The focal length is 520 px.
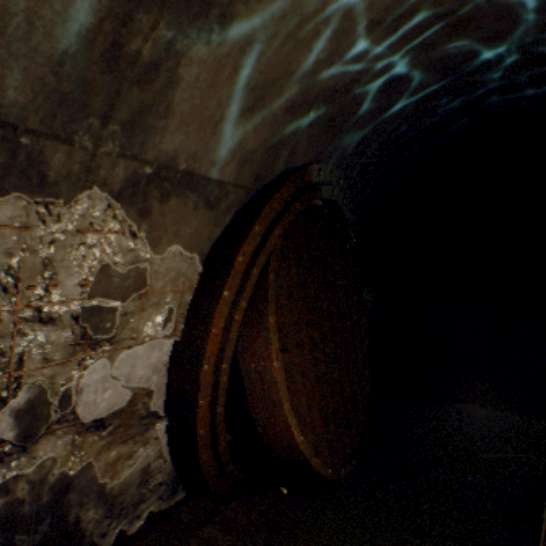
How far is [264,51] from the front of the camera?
117 inches

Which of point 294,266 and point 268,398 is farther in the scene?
point 294,266

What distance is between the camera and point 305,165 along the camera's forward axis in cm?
428

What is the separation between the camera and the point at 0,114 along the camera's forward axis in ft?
6.98

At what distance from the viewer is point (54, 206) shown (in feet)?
8.11

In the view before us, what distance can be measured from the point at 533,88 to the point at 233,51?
3537 millimetres

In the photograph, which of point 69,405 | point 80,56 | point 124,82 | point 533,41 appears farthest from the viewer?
point 533,41

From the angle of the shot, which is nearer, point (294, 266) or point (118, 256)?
point (118, 256)

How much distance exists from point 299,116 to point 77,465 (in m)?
2.55

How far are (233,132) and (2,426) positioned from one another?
76.7 inches

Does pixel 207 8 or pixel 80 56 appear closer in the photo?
pixel 80 56

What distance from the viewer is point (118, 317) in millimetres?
3044

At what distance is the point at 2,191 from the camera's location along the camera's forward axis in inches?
88.5

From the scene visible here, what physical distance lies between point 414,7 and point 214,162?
58.6 inches

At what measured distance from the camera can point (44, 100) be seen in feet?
7.33

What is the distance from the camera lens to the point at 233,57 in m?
2.84

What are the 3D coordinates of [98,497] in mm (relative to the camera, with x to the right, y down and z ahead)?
(-1045, 1399, 3272)

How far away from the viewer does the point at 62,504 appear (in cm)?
300

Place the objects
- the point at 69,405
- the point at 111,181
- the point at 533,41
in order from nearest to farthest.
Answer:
the point at 111,181 < the point at 69,405 < the point at 533,41

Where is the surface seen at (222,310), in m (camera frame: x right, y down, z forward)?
(-0.30, 0.27, 3.56)

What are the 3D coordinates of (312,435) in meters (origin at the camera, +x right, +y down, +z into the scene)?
(0.33, 1.36, 4.16)

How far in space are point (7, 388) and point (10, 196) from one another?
850 mm

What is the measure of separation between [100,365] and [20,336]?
22.6 inches
